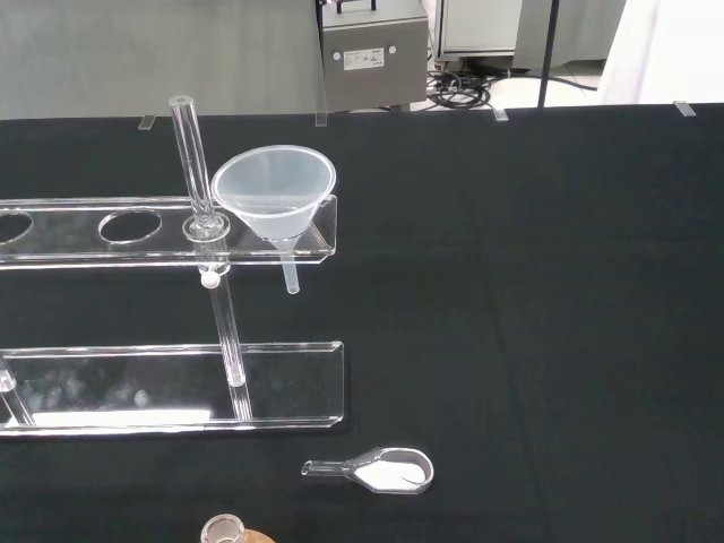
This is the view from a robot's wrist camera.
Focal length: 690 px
What distance is the spot at pixel <284, 361> from the camera at? Measure in inches. Answer: 26.2 in
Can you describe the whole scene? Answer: A clear rack with round holes stands on the left of a black-covered table, with a cone-shaped funnel in its right end. A small clear piece with a rounded end and a narrow neck lies in front of it, and part of another clear round object shows at the bottom edge. Behind the table are a grey box with a label, some tangled black cables and pale panels.
Can you tell if the funnel located at <275, 196> is closer to the camera than the spot at pixel <264, 96>? Answer: yes
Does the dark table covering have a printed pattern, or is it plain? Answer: It is plain black, with only faint creases.
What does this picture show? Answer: It shows a clear plastic rack holding a translucent funnel on a black-covered table, with a small clear scoop-like piece lying nearby.
